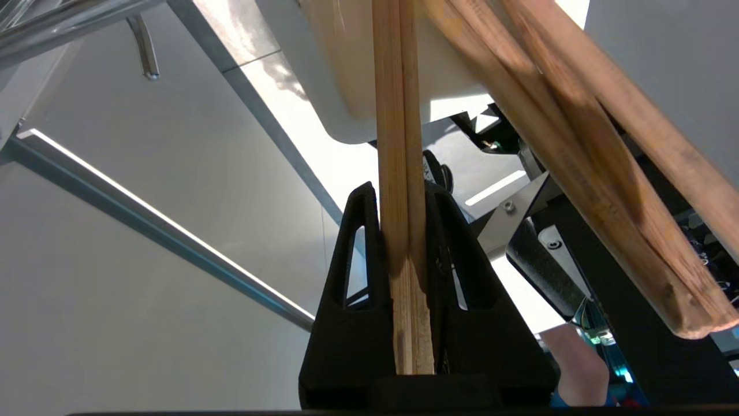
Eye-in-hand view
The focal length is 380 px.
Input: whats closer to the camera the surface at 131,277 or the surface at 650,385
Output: The surface at 650,385 is closer to the camera.
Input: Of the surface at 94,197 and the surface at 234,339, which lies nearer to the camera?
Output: Closer: the surface at 94,197
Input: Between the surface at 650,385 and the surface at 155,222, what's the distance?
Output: Just about 44.1 cm.
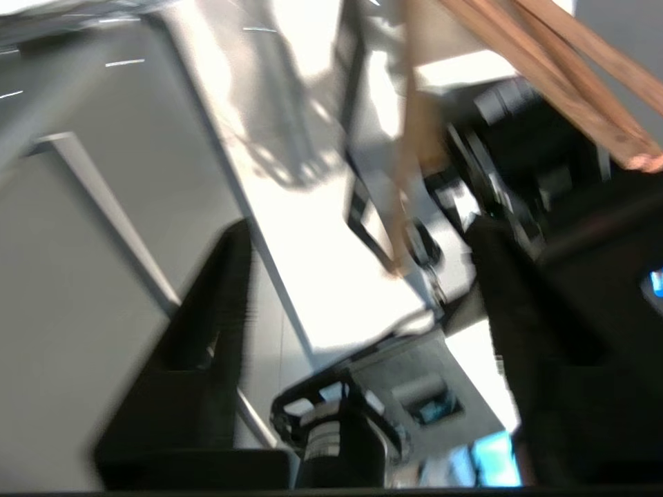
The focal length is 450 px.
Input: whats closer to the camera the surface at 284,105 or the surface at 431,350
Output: The surface at 431,350 is closer to the camera.
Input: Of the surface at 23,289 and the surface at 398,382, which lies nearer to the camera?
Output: Closer: the surface at 23,289
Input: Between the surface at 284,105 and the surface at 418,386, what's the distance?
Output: Just about 56.2 cm.
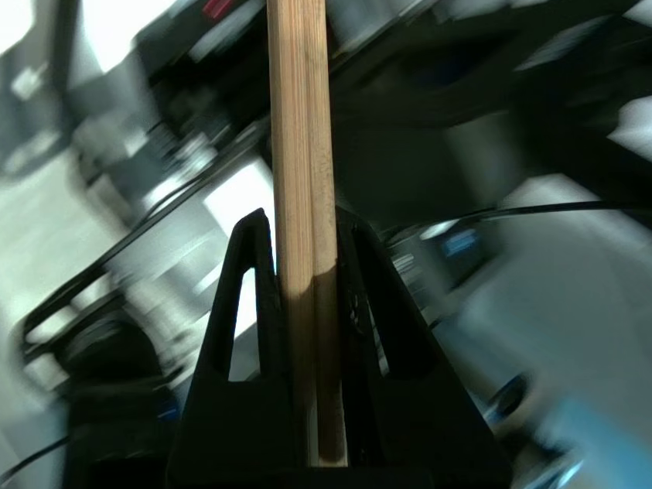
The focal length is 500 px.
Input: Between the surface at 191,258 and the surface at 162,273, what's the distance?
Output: Just about 3.0 cm.
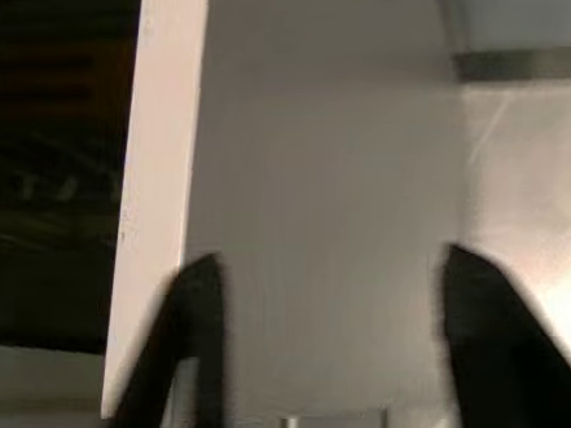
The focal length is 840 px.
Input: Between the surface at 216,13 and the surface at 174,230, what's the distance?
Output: Just about 6.2 cm.
